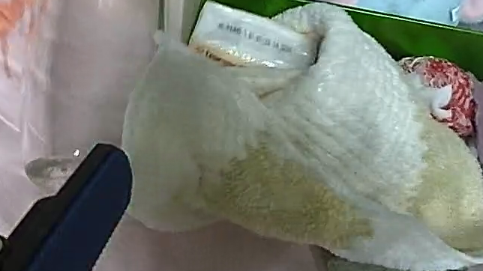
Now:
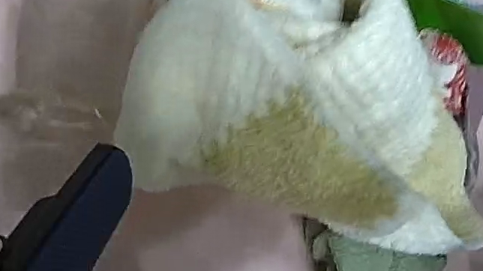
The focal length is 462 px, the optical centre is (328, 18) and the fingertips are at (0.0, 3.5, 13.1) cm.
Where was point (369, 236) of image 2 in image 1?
[366, 257]
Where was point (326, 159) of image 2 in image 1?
[297, 191]
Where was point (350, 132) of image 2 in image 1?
[315, 164]
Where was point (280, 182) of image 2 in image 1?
[266, 214]
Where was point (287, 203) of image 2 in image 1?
[275, 233]
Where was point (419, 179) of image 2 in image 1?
[408, 200]
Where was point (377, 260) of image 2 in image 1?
out of view
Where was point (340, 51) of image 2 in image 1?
[300, 94]
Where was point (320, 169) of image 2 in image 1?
[294, 200]
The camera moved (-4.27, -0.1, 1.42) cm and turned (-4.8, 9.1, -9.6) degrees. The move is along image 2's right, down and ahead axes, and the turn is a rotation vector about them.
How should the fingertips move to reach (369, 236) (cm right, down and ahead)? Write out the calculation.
In image 1: (366, 257)
Lens distortion: noticeable, but triangulation still works here
With the camera's turn undone = (366, 257) rotated by (4.8, -9.1, 9.6) degrees = (257, 208)
Parallax in x = 257 − 369 = -112 px
Pixels from centre = 257 − 328 = -71 px
Depth = (focal length × move right − pixels from centre × move ahead) / parallax = (462 × (-4.27) − (-71) × 1.42) / (-112) = (-1972.74 − (-100.82)) / (-112) = -1871.92 / (-112) = 16.7 cm
Right of the camera ≈ 1.6 cm
Down from the camera ≈ 8.6 cm
From the fingertips = (right, down, depth) − fingertips = (1.6, 8.6, 16.7) − (0.0, 3.5, 13.1) = (1.6, 5.1, 3.6) cm
Would closing now pinch that exact spot? no
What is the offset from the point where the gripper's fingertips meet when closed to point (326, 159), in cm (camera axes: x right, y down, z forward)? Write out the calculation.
In image 1: (297, 191)
Lens distortion: small
With the camera's turn undone = (297, 191) rotated by (4.8, -9.1, 9.6) degrees = (198, 139)
Parallax in x = 198 − 326 = -128 px
Pixels from centre = 198 − 328 = -130 px
Depth = (focal length × move right − pixels from centre × move ahead) / parallax = (462 × (-4.27) − (-130) × 1.42) / (-128) = (-1972.74 − (-184.6)) / (-128) = -1788.14 / (-128) = 14.0 cm
Right of the camera ≈ -0.1 cm
Down from the camera ≈ 4.4 cm
From the fingertips = (right, down, depth) − fingertips = (-0.1, 4.4, 14.0) − (0.0, 3.5, 13.1) = (-0.1, 0.9, 0.9) cm
Would closing now pinch that exact spot? maybe
